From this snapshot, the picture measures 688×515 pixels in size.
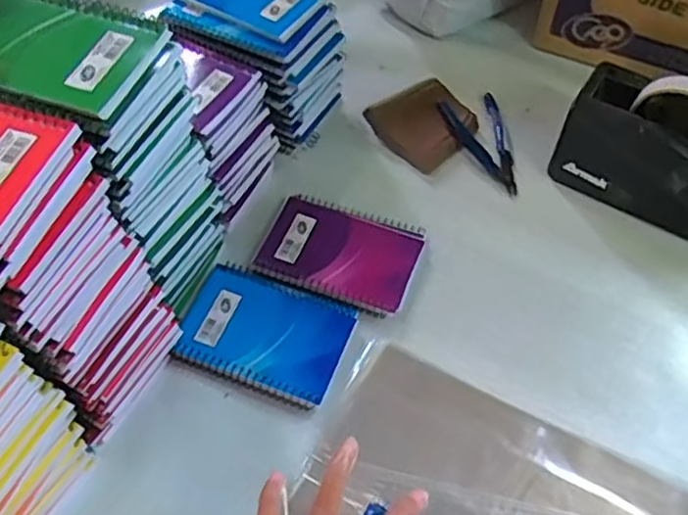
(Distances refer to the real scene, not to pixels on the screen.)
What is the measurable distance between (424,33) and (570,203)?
268 millimetres

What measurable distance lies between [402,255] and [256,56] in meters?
0.22

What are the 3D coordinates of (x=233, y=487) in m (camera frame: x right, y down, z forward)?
(-0.080, 0.168, 0.494)

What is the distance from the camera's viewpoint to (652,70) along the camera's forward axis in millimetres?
711

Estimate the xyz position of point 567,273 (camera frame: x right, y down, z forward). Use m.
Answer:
(0.197, 0.014, 0.596)

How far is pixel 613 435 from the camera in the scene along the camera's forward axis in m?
0.51

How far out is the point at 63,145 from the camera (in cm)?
36.8

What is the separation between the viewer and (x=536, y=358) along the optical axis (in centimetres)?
54.9

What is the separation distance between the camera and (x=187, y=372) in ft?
1.75

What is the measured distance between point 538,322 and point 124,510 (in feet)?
1.16

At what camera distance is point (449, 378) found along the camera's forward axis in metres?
0.54

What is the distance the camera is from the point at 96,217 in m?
0.41

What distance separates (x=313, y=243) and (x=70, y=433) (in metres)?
0.25

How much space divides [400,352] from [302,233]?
140 millimetres

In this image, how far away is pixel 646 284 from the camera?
59.2 centimetres

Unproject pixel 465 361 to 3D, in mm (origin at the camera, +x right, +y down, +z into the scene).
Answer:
(98, 84, 547)

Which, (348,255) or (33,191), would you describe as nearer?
(33,191)

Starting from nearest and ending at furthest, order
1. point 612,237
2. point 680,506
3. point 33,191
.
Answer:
point 33,191 → point 680,506 → point 612,237

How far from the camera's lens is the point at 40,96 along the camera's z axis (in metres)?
0.39

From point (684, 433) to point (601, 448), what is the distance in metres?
0.07

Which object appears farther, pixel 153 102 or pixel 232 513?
pixel 232 513

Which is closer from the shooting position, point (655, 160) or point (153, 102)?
point (153, 102)

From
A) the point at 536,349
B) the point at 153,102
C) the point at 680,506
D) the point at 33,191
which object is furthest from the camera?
the point at 536,349
